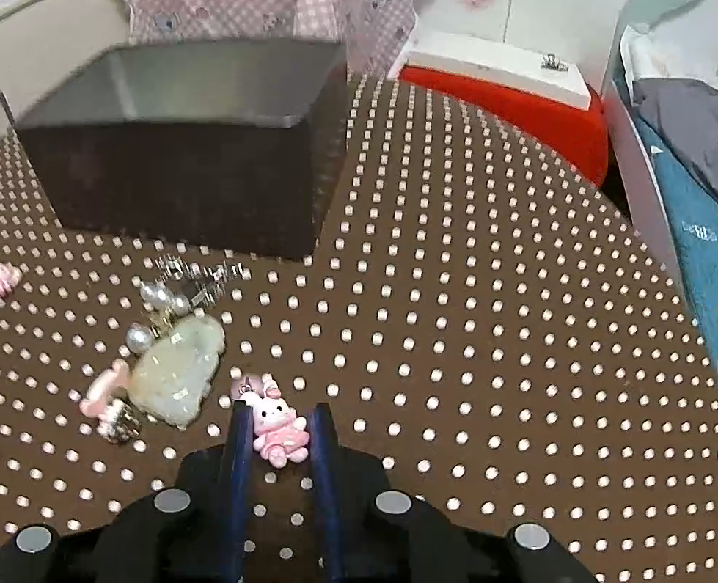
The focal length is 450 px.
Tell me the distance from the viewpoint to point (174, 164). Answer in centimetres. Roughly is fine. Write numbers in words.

Sixteen centimetres

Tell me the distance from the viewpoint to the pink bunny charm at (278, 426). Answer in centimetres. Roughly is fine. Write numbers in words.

Fourteen centimetres

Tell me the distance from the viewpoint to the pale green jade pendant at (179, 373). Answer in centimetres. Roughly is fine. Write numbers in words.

Fifteen centimetres

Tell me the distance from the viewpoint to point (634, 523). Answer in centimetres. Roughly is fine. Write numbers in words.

Thirteen centimetres

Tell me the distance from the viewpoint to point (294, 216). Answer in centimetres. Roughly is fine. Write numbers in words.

Seventeen centimetres

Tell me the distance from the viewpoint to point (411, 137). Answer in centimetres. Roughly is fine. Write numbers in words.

Twenty-six centimetres

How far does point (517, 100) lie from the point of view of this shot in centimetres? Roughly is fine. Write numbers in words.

One hundred fourteen centimetres

